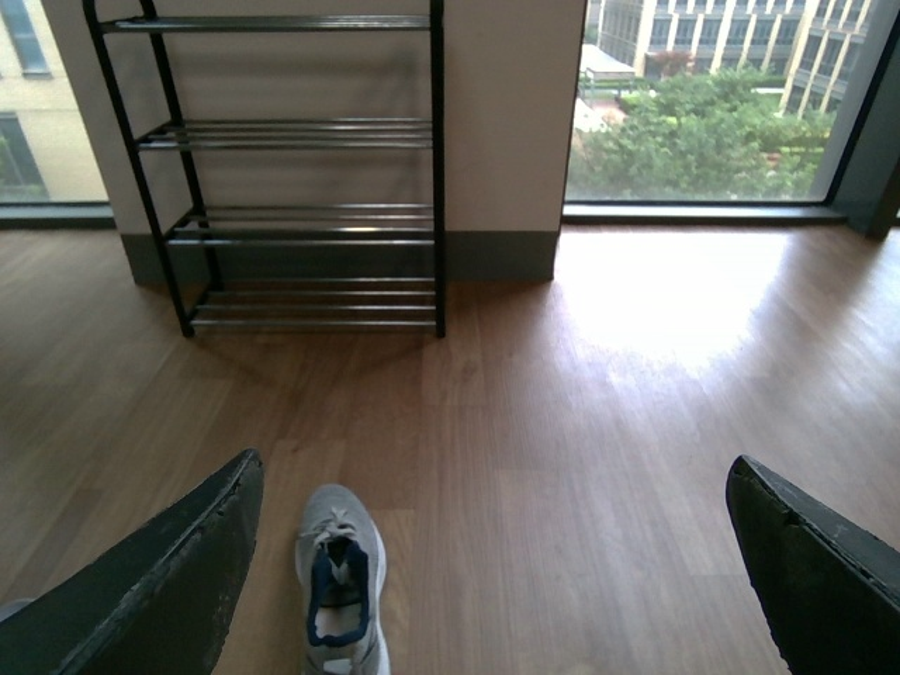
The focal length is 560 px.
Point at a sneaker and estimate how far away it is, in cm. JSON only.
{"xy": [339, 554], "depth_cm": 59.7}
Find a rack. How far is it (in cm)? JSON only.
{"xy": [398, 310], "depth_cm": 113.5}
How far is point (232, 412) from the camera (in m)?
0.87
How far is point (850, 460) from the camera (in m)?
0.78
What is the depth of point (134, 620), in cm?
6.4
